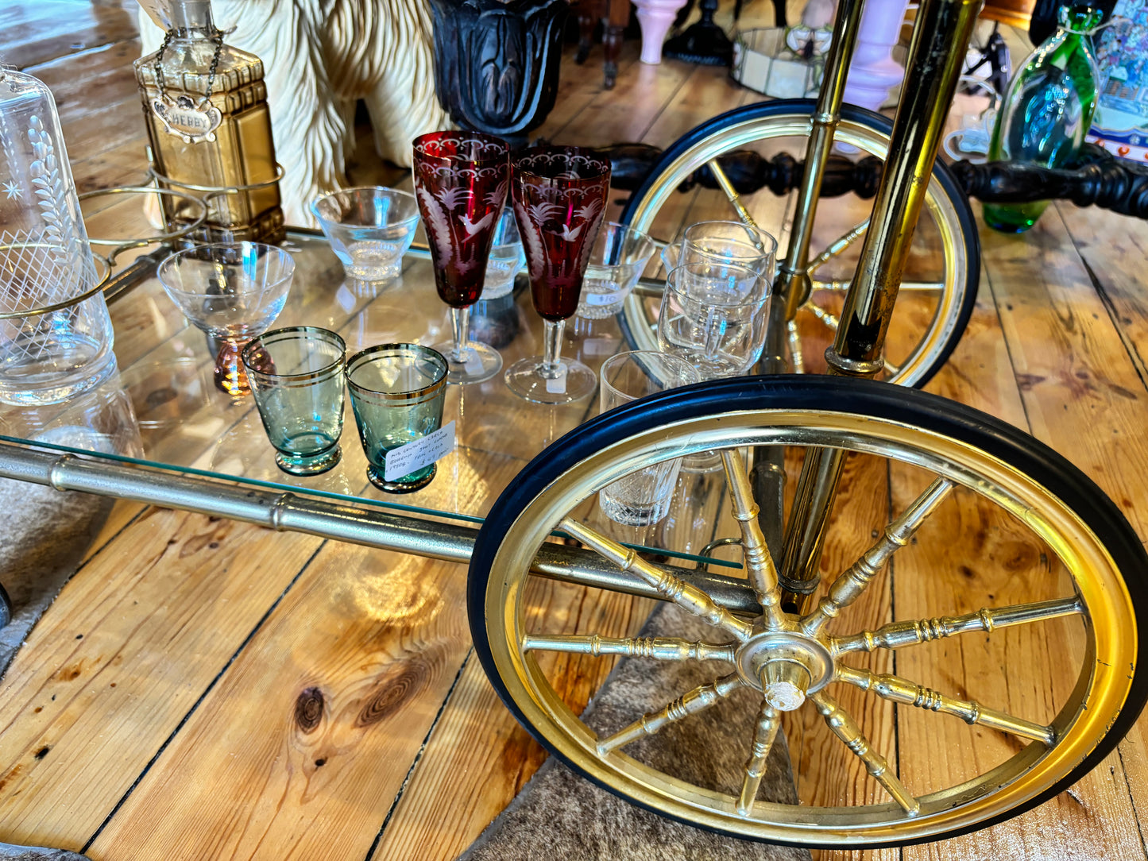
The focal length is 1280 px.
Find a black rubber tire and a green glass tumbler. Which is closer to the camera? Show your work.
Black rubber tire: at (859, 120), depth ≈ 92.6 cm
Green glass tumbler: at (396, 405), depth ≈ 70.9 cm
Compare the depths: 70.9 < 92.6
Answer: green glass tumbler
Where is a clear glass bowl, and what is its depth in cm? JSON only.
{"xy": [229, 287], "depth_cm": 85.4}
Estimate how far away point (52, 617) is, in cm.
86.8
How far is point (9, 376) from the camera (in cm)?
79.3
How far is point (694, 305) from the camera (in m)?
0.82
